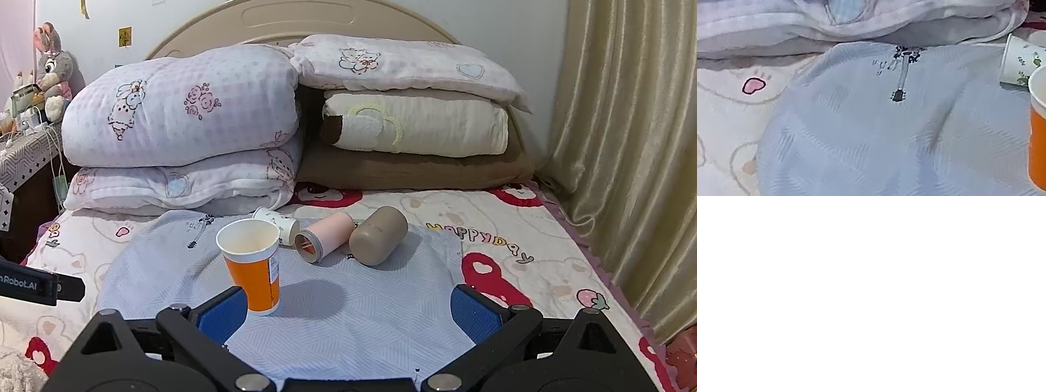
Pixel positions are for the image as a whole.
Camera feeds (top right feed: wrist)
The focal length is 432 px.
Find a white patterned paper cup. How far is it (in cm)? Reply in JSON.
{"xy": [1022, 59], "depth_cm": 53.4}
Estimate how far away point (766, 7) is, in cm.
58.0
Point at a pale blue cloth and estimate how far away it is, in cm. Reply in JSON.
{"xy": [905, 184], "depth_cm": 46.8}
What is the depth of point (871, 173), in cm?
48.1
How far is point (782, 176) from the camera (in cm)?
48.1
